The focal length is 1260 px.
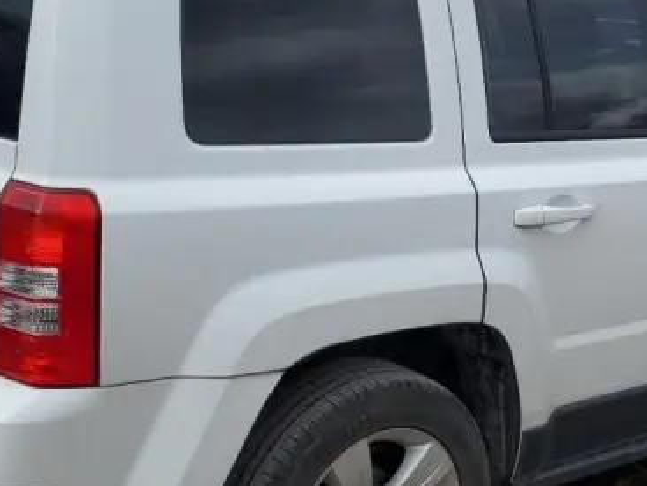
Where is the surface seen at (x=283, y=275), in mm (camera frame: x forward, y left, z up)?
(2763, 85, -70)

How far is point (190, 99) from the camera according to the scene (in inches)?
106

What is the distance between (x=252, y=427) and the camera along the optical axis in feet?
9.17

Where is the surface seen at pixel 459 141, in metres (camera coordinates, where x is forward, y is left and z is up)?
(3.11, -0.34, 0.25)

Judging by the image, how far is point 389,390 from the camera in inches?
116

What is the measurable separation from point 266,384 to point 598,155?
4.03 ft

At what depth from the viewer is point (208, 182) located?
2.67m

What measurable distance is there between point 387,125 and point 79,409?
0.98 meters

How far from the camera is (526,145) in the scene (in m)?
3.25

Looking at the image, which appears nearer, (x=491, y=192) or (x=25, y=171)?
(x=25, y=171)

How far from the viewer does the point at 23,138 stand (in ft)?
8.50

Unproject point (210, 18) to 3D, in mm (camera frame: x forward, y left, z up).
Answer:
(2734, 244, 485)

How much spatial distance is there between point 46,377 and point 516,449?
4.55 feet

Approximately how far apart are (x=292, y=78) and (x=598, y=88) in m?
1.04

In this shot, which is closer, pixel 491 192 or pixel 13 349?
pixel 13 349

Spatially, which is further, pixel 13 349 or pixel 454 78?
pixel 454 78

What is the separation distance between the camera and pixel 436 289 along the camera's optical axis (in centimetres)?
301

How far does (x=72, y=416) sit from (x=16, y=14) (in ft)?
2.77

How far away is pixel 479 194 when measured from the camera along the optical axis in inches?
122

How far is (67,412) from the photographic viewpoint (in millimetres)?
2564

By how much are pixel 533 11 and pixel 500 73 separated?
0.24 m
